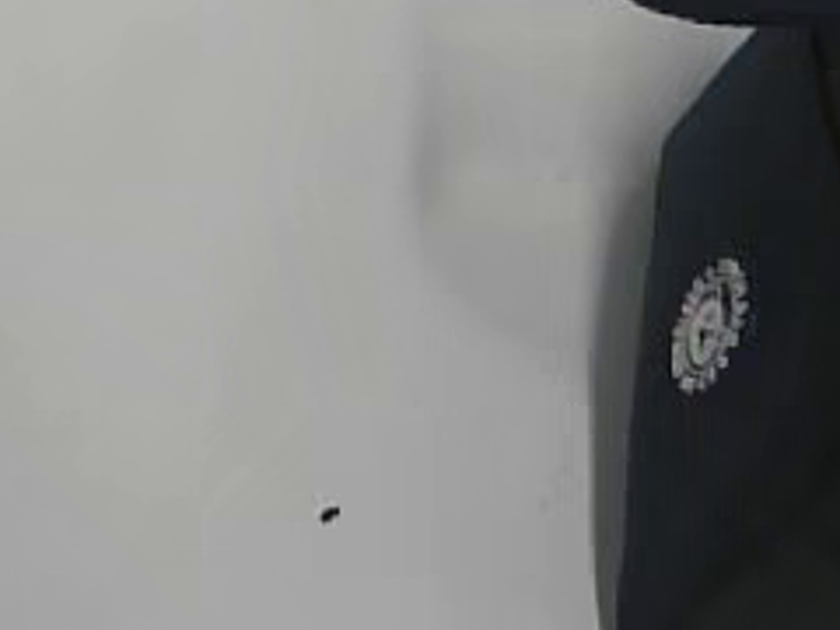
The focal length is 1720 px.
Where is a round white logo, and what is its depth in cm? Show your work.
Pixel: (715, 309)
Endpoints: (679, 385), (740, 263)
Size in the image = √((740 - 679)² + (385 - 263)²) = 136 px
Actual size ≈ 3.2 cm
Distance = focal length · actual size / size in the image = 1720 · 3.2 / 136 = 40.5 cm
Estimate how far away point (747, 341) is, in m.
0.374
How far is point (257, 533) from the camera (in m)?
0.393
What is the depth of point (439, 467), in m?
0.409
